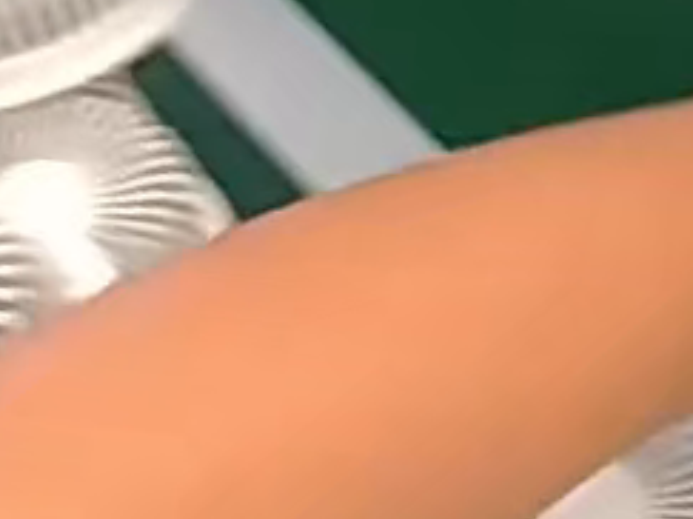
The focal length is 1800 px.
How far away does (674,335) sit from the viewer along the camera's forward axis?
12.19 inches

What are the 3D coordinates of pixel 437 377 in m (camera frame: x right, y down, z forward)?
(0.014, 0.018, 0.278)

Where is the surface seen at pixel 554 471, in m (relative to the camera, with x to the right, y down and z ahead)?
(0.034, 0.035, 0.299)

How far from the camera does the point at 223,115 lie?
56.2 centimetres

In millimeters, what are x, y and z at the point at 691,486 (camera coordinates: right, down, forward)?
(86, 57, 458)

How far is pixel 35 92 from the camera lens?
1.513ft

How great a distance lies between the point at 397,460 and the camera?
272 millimetres

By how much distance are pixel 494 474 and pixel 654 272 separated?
4.5cm

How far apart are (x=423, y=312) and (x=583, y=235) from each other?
3.2 cm

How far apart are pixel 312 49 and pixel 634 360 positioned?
0.297 metres

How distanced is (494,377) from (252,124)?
0.289 m

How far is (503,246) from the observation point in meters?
0.288

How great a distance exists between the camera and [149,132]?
46.3cm

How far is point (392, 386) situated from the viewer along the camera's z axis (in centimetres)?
27.4

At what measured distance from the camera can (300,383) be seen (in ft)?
0.873

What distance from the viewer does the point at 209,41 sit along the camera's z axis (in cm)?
56.5
